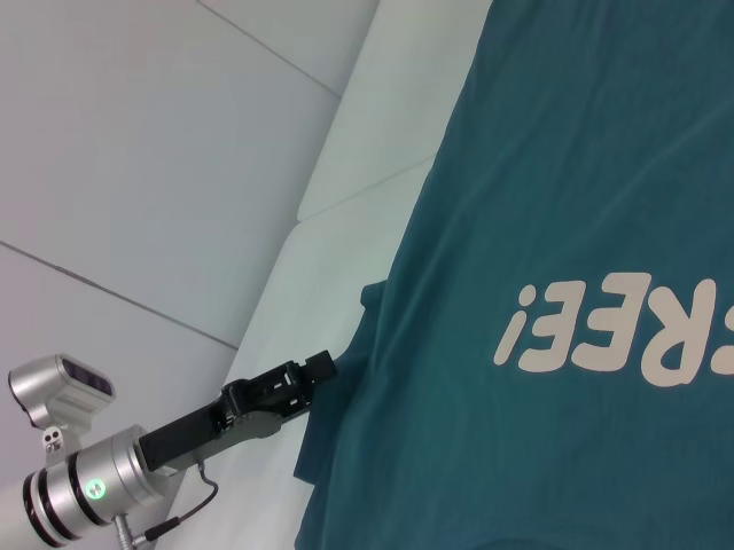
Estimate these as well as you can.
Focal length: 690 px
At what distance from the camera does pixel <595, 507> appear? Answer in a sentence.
Seen from the camera, pixel <595, 507> lies at a depth of 12.1in.
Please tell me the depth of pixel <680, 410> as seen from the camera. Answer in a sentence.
The distance between the camera and pixel <680, 410> comes out to 11.6in.
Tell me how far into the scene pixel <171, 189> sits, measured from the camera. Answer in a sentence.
Pixel <171, 189> sits 33.9in from the camera.
